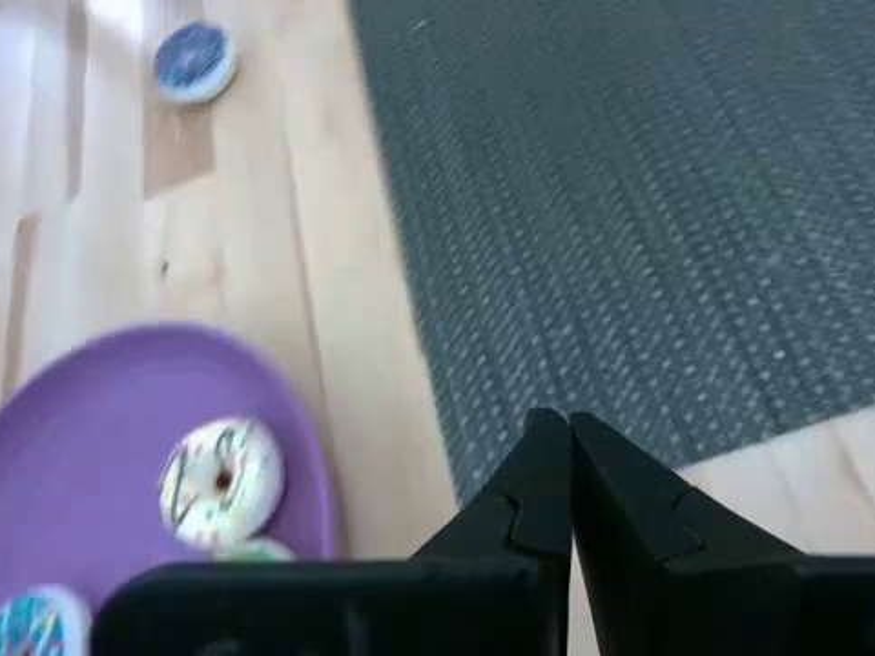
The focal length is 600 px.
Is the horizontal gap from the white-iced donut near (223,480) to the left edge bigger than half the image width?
no
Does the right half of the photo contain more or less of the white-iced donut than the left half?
less
